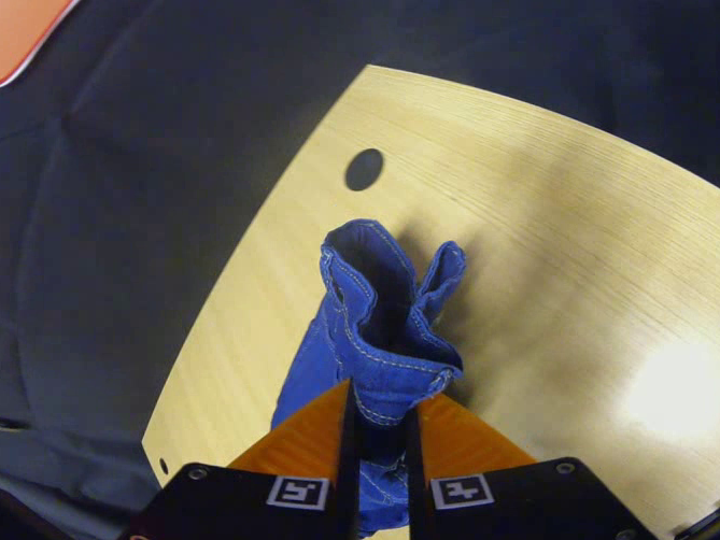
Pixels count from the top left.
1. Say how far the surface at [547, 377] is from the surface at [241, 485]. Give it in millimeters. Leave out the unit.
214
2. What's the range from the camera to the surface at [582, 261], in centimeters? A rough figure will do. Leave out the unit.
21
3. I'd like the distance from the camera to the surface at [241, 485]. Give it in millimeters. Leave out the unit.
65
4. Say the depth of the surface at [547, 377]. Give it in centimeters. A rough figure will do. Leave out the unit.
21
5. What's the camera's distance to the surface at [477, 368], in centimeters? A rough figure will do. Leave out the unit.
24
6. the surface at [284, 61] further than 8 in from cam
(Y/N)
Y
